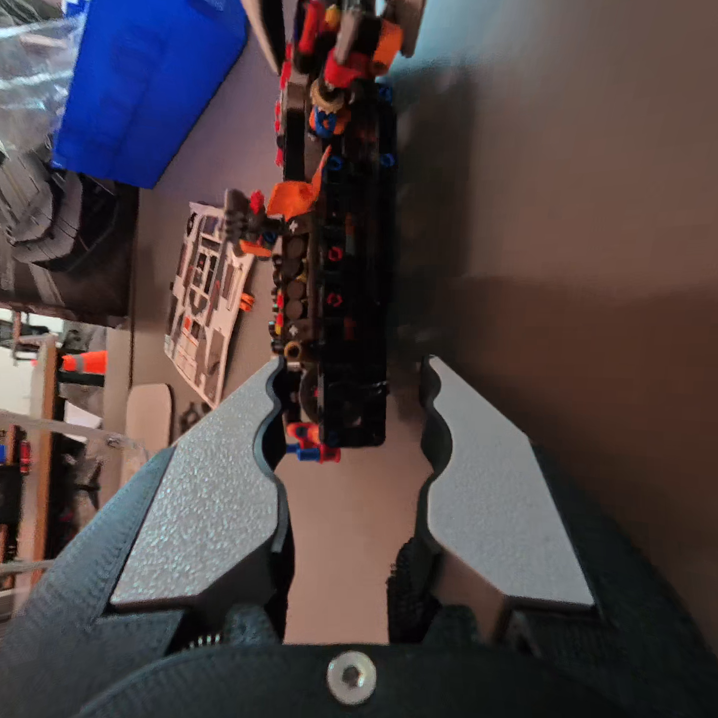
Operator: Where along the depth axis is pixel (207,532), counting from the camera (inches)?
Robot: Around 2.7 in.
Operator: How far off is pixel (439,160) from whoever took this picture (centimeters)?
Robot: Around 18.1 cm.
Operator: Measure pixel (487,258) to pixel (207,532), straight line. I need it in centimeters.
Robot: Around 13.4 cm.
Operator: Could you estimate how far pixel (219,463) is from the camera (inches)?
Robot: Around 3.3 in.
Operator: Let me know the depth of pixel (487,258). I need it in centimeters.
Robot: Around 15.6 cm.
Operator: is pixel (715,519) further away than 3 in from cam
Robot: Yes.
